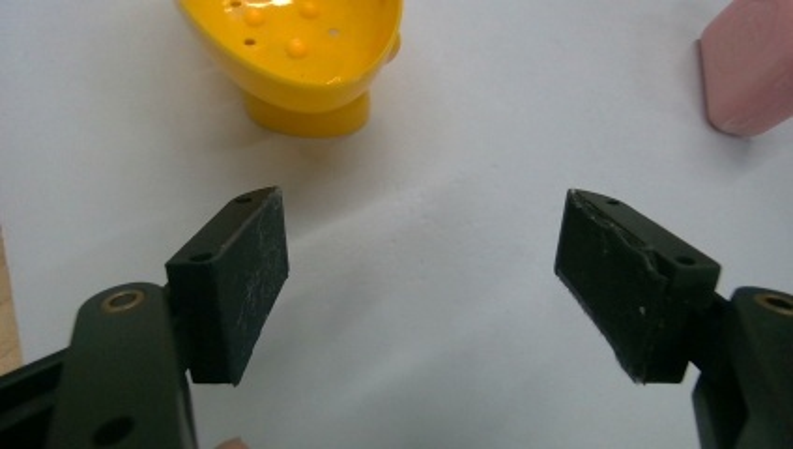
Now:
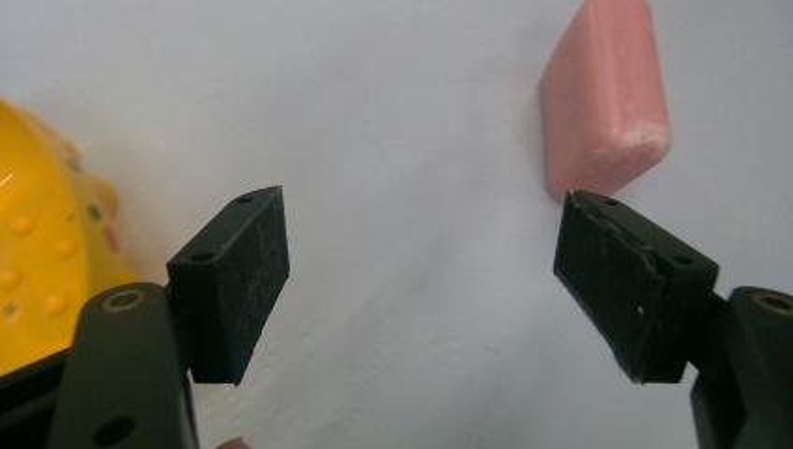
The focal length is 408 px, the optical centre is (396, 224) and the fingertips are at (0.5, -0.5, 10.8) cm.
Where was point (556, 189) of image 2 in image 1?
[719, 119]
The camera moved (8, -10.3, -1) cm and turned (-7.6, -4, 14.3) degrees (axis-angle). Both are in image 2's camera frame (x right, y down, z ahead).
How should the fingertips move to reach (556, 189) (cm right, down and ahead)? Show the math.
In image 1: (719, 119)
Lens distortion: small
With the camera's turn undone = (719, 119) rotated by (7.6, 4, -14.3) degrees = (741, -41)
Parallax in y = -41 − 189 = -230 px
Pixels from centre = -41 − 224 = -265 px
Depth = (focal length × move down − pixels from centre × move ahead) ÷ parallax = (408 × (-10.3) − (-265) × (-1)) ÷ (-230) = (-4202.4 − 265) ÷ (-230) = -4467.4 ÷ (-230) = 19.4 cm
Right of the camera = (x − centre x) × depth ÷ focal length = (556 − 396) × 19.4 ÷ 408 = 7.6 cm
Down from the camera = (y − centre y) × depth ÷ focal length = (189 − 224) × 19.4 ÷ 408 = -1.7 cm
From the fingertips = (right, down, depth) − fingertips = (7.6, -1.7, 19.4) − (0.5, -0.5, 10.8) = (7.1, -1.2, 8.6) cm
Would the fingertips close on that exact spot? no
